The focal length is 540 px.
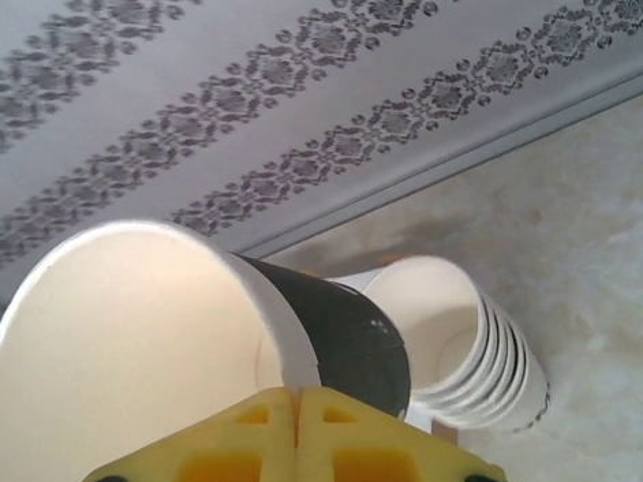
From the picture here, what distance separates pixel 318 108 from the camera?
0.55 meters

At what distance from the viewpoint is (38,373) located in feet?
0.43

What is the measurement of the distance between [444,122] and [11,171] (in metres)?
0.49

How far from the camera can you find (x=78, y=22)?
17.64 inches

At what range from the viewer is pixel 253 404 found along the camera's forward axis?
0.276ft

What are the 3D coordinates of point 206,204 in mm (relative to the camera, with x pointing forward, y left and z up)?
(674, 146, 47)

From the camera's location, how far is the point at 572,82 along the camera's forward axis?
1.794 ft

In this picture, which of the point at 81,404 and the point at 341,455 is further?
the point at 81,404

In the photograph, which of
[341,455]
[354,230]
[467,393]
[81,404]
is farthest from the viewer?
[354,230]

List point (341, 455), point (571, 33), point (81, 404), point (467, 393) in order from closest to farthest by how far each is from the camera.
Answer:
point (341, 455), point (81, 404), point (467, 393), point (571, 33)

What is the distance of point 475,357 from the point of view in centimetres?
30.8

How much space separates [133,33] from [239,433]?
0.47m

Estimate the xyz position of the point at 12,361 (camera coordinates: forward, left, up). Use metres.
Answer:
(0.126, 0.074, -0.029)

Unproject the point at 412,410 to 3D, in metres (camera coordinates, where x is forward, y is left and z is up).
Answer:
(0.459, -0.076, -0.141)

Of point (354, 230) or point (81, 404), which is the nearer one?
point (81, 404)

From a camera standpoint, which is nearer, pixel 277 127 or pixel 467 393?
pixel 467 393

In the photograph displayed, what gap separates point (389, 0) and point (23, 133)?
399 mm

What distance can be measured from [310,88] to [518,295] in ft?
0.91

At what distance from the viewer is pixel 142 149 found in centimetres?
58.4

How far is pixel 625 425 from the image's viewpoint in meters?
0.41

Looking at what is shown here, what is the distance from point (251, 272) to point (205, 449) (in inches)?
1.61

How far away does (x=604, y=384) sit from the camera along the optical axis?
43.4 centimetres

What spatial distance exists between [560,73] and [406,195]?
204 millimetres
